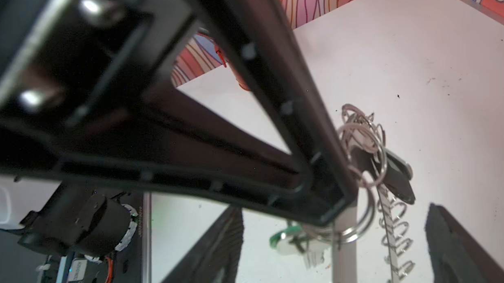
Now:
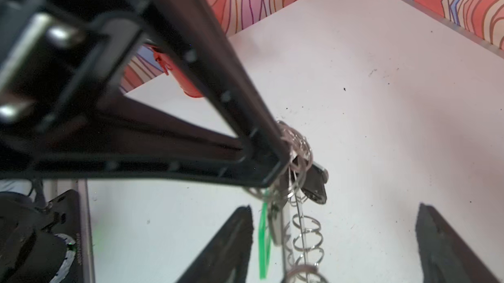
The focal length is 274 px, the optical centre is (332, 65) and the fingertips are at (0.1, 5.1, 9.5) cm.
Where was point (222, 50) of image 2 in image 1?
[287, 47]
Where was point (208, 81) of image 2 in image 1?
[268, 86]
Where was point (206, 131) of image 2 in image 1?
[259, 143]
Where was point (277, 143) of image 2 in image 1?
[342, 174]
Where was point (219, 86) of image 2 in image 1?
[279, 93]
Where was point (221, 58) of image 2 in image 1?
[286, 57]
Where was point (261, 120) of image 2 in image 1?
[326, 142]
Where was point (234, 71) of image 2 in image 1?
[299, 76]
